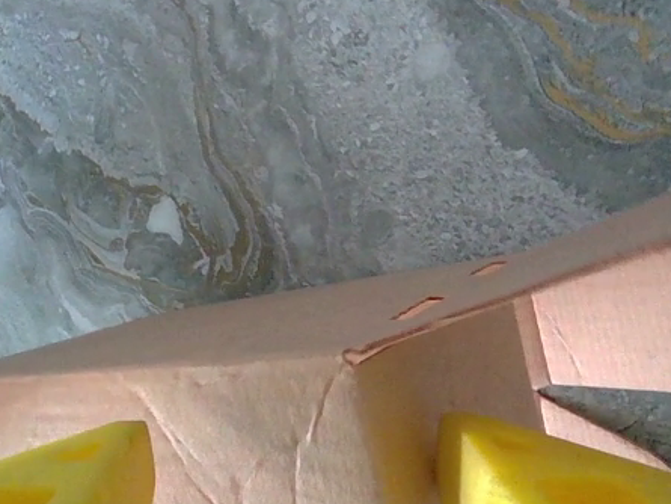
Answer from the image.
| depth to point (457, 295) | 5.3 inches |
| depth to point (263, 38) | 8.3 inches |
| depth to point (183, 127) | 9.2 inches |
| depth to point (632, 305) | 6.1 inches |
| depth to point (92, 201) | 10.5 inches |
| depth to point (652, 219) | 6.2 inches |
